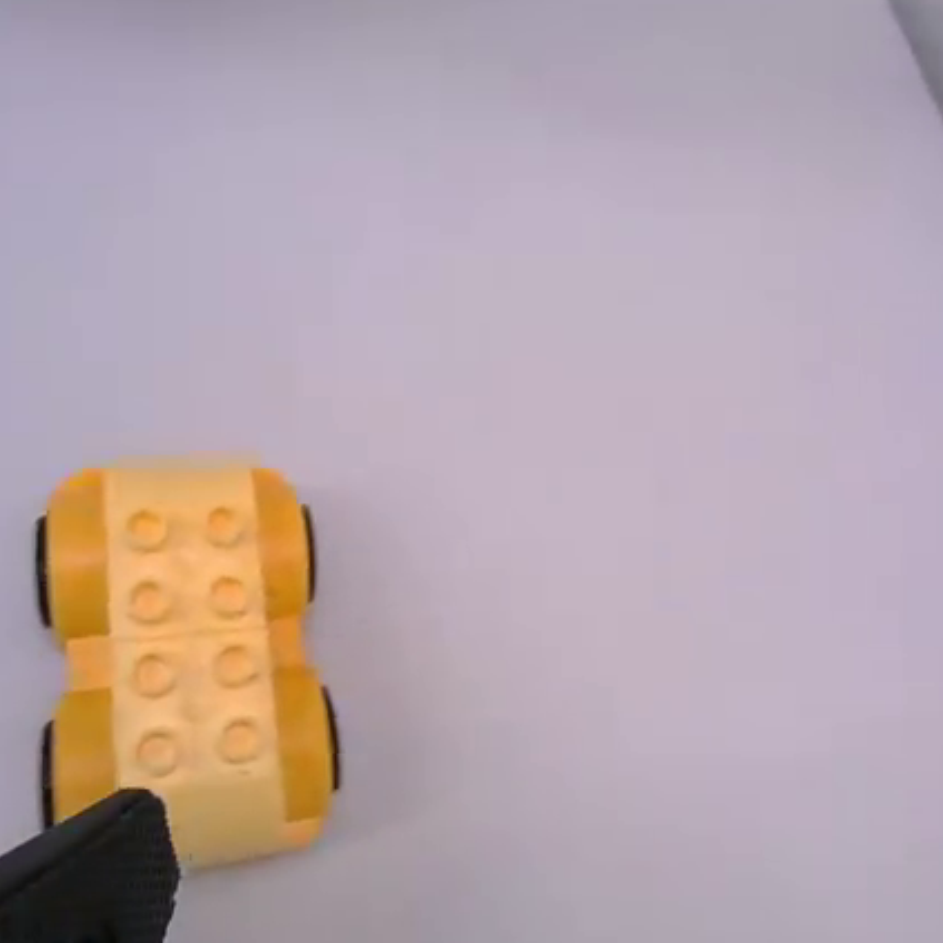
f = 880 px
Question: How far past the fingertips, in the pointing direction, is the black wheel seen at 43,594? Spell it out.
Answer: Ten centimetres.

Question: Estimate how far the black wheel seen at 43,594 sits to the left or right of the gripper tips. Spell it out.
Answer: Left twelve centimetres.

